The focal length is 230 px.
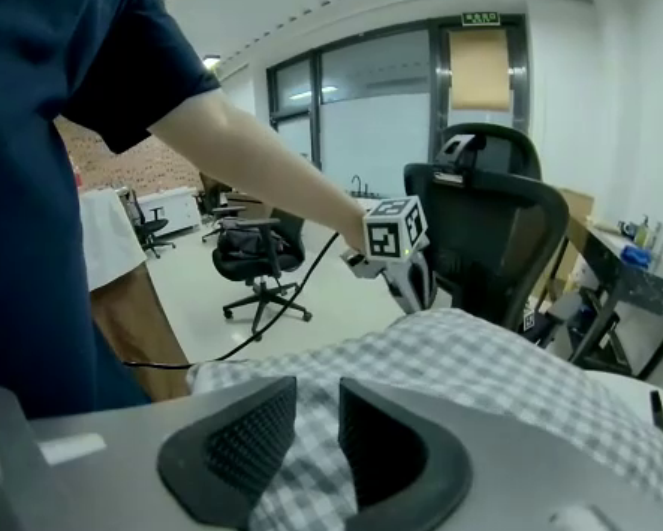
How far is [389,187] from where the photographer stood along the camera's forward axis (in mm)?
2651

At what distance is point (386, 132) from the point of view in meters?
2.417

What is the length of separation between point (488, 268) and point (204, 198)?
3.253 meters

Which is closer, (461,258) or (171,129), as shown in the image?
(171,129)

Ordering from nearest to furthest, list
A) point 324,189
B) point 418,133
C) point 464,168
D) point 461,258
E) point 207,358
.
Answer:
point 324,189, point 464,168, point 461,258, point 207,358, point 418,133

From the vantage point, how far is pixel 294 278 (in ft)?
6.974

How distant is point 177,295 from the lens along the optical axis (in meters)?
1.840

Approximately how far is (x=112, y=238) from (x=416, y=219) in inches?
28.80

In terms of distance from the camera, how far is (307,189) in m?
0.295

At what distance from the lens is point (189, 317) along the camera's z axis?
5.173ft

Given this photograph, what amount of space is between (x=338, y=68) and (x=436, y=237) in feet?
9.822

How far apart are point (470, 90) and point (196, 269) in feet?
11.330

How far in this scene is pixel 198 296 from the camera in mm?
1836

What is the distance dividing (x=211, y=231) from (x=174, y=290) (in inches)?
71.54

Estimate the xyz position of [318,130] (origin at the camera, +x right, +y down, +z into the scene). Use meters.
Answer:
(-0.177, -1.908, 2.918)

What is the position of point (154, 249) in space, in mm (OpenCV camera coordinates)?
(-2698, -259, 2899)

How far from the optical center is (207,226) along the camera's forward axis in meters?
3.745

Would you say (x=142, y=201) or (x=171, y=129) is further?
(x=142, y=201)

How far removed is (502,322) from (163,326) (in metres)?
1.090

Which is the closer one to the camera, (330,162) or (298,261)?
(298,261)

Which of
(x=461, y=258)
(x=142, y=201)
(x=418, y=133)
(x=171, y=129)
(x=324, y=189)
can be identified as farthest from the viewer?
(x=142, y=201)

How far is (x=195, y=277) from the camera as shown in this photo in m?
2.148

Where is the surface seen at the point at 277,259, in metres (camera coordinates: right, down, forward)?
(-0.314, -0.036, 1.289)
